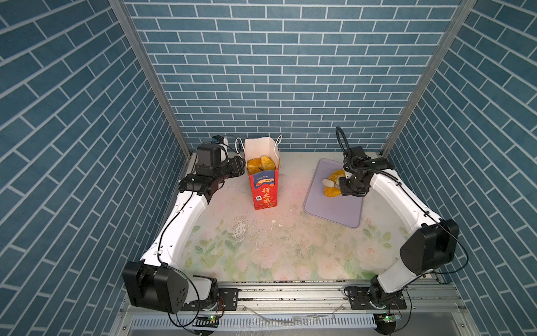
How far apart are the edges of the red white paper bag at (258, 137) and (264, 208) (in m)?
0.331
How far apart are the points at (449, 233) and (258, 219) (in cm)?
70.6
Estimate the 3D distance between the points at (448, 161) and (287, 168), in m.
0.717
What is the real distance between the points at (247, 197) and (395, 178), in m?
0.702
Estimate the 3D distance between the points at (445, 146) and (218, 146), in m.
0.868
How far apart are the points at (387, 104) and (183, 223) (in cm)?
105.8
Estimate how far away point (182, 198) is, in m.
0.504
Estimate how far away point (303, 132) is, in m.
1.172
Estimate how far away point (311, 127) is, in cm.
114.7
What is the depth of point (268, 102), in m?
1.030
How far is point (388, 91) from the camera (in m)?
0.984
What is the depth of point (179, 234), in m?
0.447
